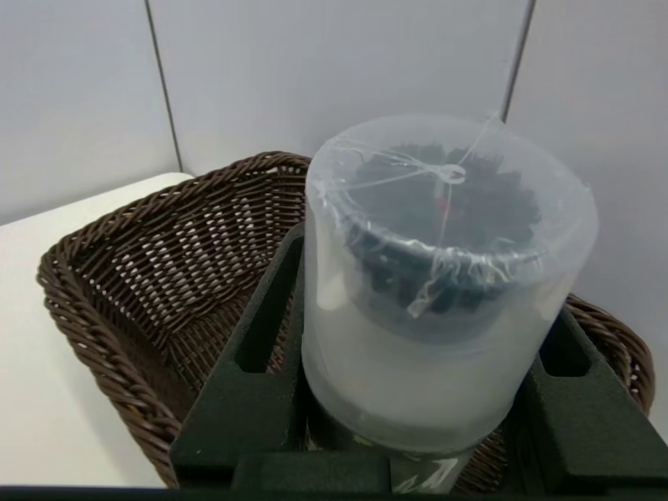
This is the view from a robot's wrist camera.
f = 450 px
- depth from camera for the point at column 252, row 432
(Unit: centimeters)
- The point at column 252, row 432 sits 6.4 cm from the camera.
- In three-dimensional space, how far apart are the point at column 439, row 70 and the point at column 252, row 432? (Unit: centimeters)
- From the point at column 439, row 70 to the point at column 252, row 432 it is 22.4 cm.
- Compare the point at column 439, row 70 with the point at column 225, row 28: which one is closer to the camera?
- Of the point at column 439, row 70 and the point at column 225, row 28, the lower depth value goes to the point at column 439, row 70.
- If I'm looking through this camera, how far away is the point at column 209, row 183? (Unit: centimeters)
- From the viewpoint of this photo, the point at column 209, row 183 is 32.4 cm away.
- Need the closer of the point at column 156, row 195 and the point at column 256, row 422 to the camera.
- Depth-wise, of the point at column 156, row 195 and the point at column 256, row 422, the nearer is the point at column 256, row 422.
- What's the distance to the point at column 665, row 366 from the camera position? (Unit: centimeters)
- The z-distance from the camera to the point at column 665, row 366 is 21.2 cm.
